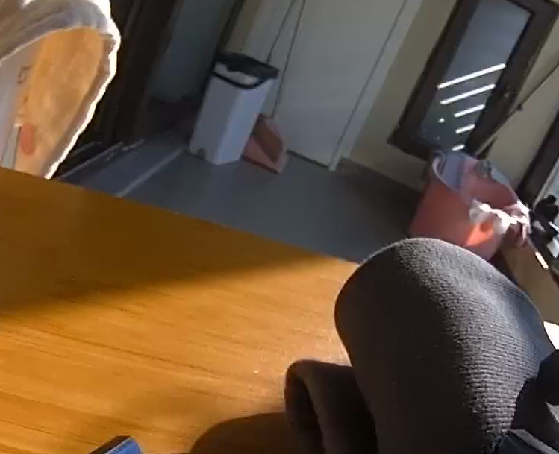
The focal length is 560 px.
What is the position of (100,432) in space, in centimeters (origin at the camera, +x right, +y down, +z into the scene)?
(-6.3, 6.9, 17.6)

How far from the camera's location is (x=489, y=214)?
184.1 cm

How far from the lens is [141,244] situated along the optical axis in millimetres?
299

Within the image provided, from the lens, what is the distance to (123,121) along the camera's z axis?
1.663 meters

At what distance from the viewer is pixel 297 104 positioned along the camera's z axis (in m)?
2.414

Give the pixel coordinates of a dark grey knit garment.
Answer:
[434,367]

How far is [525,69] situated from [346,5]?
84.1cm

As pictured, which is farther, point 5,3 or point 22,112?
point 22,112

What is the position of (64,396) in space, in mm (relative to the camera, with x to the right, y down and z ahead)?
(-78, 59, 185)

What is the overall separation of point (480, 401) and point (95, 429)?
12.7 centimetres

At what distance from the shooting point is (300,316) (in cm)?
29.5

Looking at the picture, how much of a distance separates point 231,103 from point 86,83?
5.192 ft

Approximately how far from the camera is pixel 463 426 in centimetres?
14.3

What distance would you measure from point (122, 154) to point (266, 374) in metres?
1.566

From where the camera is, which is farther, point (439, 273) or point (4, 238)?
point (4, 238)

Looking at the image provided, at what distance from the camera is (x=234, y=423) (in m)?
0.205

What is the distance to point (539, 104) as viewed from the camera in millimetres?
2329

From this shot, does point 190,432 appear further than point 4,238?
No

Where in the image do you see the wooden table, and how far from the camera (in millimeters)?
[16,337], 201 millimeters
